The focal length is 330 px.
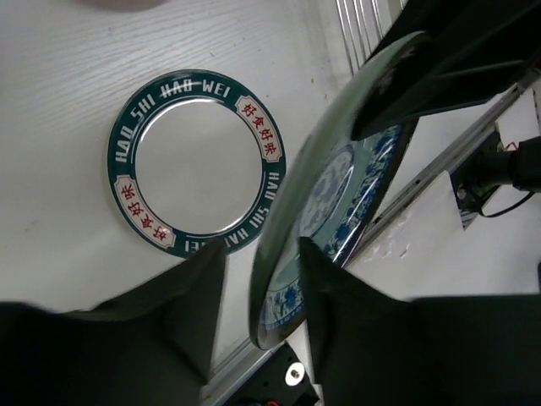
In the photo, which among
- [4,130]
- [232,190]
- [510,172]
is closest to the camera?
[4,130]

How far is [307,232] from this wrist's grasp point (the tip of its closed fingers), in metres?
0.028

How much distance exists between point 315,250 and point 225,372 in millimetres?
294

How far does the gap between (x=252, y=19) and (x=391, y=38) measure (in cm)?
26.2

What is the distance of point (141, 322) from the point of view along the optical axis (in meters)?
0.061

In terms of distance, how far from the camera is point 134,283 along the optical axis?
299 millimetres

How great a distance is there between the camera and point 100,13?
10.67 inches

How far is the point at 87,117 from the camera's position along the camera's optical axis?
271 millimetres

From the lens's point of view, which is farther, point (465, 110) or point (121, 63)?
point (465, 110)

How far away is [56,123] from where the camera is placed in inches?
10.19

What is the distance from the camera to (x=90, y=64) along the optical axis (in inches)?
10.61

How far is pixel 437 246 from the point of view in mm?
573

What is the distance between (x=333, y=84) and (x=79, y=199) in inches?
12.53

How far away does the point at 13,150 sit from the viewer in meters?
0.245

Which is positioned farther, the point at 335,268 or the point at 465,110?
the point at 465,110

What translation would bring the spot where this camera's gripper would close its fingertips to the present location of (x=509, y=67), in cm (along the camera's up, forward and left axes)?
(8.0, 0.0, -11.4)

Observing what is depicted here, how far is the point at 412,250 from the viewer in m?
0.533

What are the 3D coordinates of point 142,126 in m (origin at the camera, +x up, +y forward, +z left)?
(0.071, 0.287, 0.114)

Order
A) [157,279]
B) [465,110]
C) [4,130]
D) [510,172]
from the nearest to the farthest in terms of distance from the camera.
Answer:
[157,279], [4,130], [510,172], [465,110]

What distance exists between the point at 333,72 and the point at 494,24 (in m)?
0.319

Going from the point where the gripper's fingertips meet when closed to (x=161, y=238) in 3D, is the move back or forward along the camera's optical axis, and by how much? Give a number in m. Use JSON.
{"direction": "forward", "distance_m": 0.148}

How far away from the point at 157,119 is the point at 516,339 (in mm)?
308

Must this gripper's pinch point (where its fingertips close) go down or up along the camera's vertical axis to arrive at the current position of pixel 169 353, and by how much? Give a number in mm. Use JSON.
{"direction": "down", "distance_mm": 18}

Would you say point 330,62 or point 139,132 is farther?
point 330,62

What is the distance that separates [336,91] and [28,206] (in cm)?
35.4

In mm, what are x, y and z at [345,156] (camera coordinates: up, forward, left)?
(26, 166, -36)

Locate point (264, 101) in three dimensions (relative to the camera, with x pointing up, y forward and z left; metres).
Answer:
(0.117, 0.365, 0.010)
